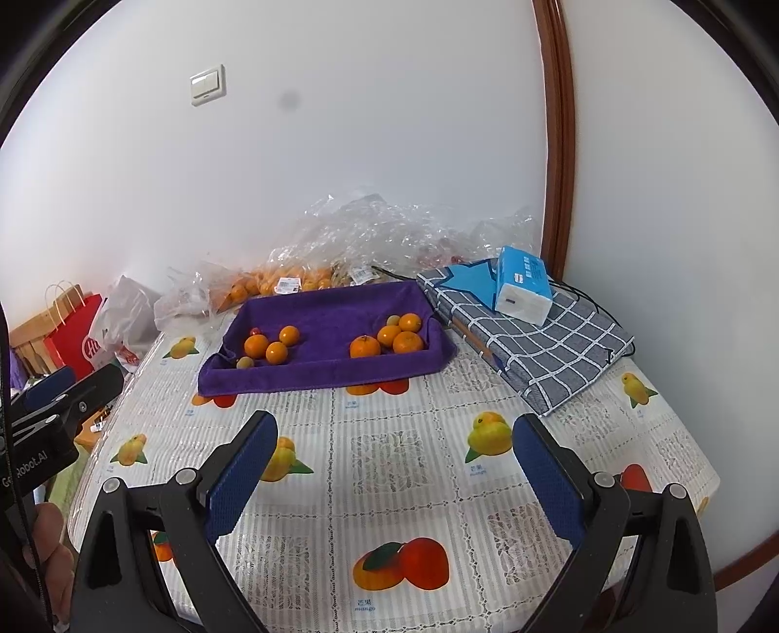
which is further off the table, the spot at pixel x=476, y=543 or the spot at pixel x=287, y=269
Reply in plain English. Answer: The one that's higher is the spot at pixel x=287, y=269.
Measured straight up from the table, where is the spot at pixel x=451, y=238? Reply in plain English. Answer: The spot at pixel x=451, y=238 is 7.0 cm above the table.
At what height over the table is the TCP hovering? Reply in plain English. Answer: The fingertips are 17.7 cm off the table.
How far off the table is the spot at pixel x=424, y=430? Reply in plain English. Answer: Relative to the table, the height of the spot at pixel x=424, y=430 is 0.0 cm.
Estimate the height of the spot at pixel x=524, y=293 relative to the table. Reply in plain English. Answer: The spot at pixel x=524, y=293 is 6.6 cm above the table.
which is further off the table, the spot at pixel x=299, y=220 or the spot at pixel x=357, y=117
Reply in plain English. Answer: Of the spot at pixel x=299, y=220 and the spot at pixel x=357, y=117, the spot at pixel x=357, y=117 is higher.
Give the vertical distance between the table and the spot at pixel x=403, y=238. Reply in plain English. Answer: Measured up from the table, the spot at pixel x=403, y=238 is at 7.3 cm.
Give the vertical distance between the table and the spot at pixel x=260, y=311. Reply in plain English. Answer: Relative to the table, the height of the spot at pixel x=260, y=311 is 2.1 cm.
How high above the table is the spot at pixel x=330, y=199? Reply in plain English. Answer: Measured up from the table, the spot at pixel x=330, y=199 is at 17.0 cm.
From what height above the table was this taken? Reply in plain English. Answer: The camera is 28.2 cm above the table.
